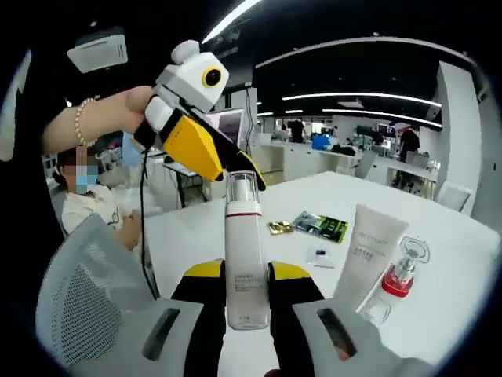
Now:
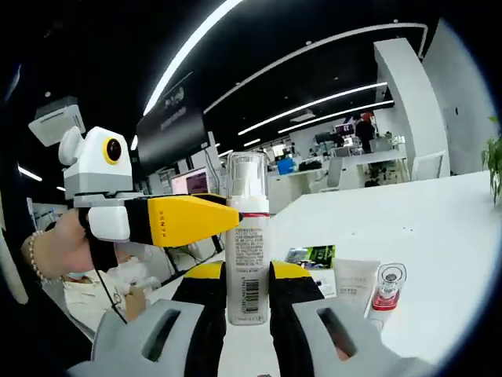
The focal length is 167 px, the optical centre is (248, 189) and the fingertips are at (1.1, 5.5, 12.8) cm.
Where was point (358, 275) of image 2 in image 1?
[381, 236]
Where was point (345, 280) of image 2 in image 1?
[364, 238]
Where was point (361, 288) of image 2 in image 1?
[378, 255]
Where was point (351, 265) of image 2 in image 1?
[377, 220]
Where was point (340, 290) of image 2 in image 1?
[354, 251]
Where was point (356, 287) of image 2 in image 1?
[373, 251]
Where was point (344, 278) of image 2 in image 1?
[364, 235]
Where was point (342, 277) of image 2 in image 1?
[362, 233]
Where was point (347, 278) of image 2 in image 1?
[368, 236]
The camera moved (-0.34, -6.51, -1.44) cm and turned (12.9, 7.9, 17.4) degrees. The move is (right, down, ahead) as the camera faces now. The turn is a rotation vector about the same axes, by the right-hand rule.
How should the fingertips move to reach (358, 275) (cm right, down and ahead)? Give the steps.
In image 1: (381, 236)
Lens distortion: too large to triangulate
Estimated depth ≈ 14.1 cm
Right of the camera ≈ 12.7 cm
Down from the camera ≈ 9.9 cm
Offset = (right, down, depth) - fingertips = (12.7, 9.9, 14.1) - (1.1, 5.5, 12.8) = (11.6, 4.4, 1.3) cm
Between the fingers? no
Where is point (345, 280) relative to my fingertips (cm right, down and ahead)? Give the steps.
In image 1: (364, 238)
Lens distortion: too large to triangulate
Estimated depth ≈ 15.3 cm
Right of the camera ≈ 11.7 cm
Down from the camera ≈ 11.0 cm
Offset = (right, down, depth) - fingertips = (11.7, 11.0, 15.3) - (1.1, 5.5, 12.8) = (10.6, 5.5, 2.5) cm
Between the fingers? no
